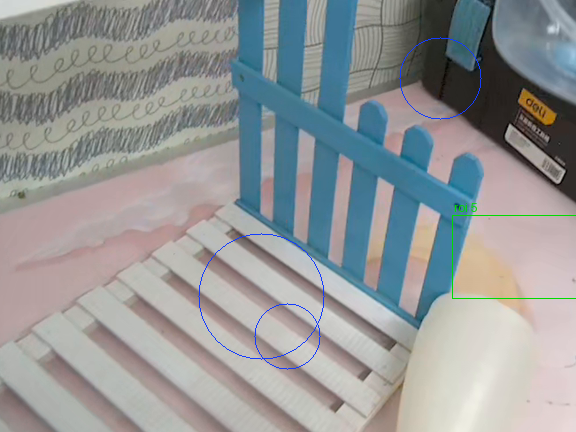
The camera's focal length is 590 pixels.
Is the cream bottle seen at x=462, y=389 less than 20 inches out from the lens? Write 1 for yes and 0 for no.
1

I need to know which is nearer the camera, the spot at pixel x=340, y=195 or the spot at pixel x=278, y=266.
the spot at pixel x=278, y=266

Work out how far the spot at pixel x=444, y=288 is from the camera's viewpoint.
16.7 inches

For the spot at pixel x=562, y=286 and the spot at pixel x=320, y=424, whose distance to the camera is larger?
the spot at pixel x=562, y=286

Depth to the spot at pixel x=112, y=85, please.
23.3 inches

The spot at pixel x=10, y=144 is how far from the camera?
22.6 inches

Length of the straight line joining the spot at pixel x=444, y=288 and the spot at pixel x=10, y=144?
15.0 inches

